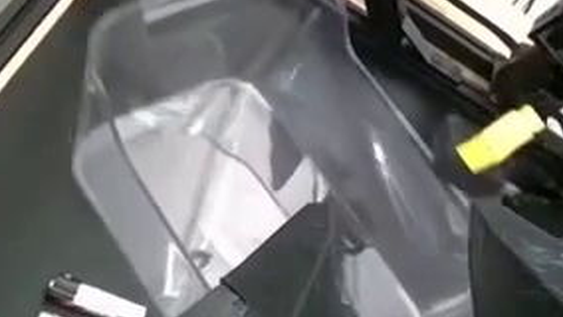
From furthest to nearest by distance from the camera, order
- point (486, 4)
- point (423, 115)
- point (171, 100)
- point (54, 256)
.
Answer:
point (486, 4)
point (423, 115)
point (171, 100)
point (54, 256)

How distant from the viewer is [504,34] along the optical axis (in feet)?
1.997

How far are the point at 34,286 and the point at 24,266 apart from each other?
0.012 meters

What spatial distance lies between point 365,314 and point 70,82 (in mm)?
236

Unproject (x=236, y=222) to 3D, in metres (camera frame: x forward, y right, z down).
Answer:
(0.408, -0.027, 0.040)

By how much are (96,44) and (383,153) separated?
0.216 metres

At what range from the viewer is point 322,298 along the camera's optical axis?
0.086 metres

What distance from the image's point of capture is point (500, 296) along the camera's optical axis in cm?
9.0

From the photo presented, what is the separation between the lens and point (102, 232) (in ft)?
1.220

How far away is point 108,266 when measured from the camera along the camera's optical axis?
0.365 m

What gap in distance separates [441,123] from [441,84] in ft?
0.120

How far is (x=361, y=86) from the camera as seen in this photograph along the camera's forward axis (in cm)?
50.3

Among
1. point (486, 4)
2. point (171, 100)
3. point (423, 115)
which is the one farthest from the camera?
point (486, 4)

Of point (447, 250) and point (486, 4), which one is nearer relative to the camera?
point (447, 250)

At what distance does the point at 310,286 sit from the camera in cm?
7.5

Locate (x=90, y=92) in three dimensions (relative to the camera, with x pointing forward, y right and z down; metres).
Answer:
(0.405, -0.118, -0.042)

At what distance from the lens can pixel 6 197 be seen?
1.176 feet

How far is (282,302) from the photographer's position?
2.82 inches

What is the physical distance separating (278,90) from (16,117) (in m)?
0.178

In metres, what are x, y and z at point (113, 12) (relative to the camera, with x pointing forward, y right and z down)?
(0.434, -0.111, -0.098)

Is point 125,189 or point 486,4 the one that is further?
point 486,4

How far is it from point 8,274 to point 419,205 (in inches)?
10.70

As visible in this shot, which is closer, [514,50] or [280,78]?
[280,78]
